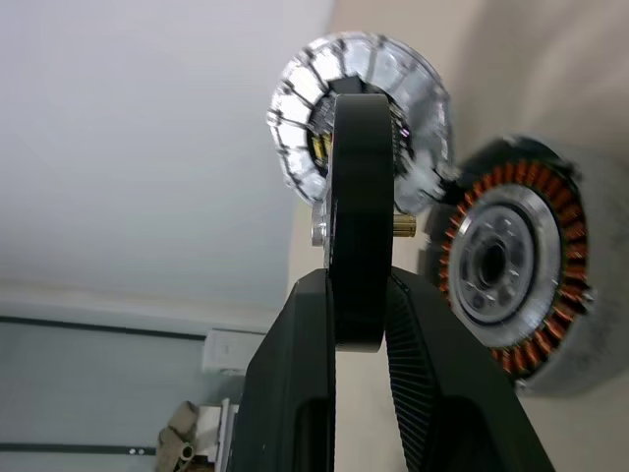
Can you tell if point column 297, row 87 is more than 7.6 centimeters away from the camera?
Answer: yes
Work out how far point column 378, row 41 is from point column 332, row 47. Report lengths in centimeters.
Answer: 1.9 centimeters
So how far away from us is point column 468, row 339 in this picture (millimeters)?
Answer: 69 millimeters
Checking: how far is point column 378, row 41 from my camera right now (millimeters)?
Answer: 156 millimeters
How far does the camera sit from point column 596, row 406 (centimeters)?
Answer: 12.2 centimeters
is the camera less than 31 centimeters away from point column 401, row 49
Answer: yes
